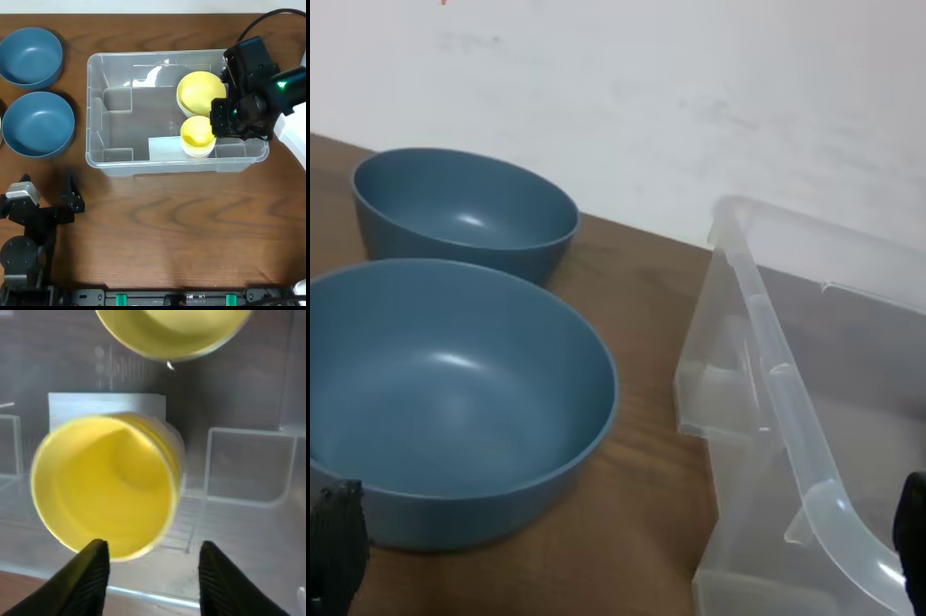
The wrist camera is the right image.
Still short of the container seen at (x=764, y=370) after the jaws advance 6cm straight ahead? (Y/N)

Y.

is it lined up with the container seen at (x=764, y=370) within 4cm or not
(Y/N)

N.

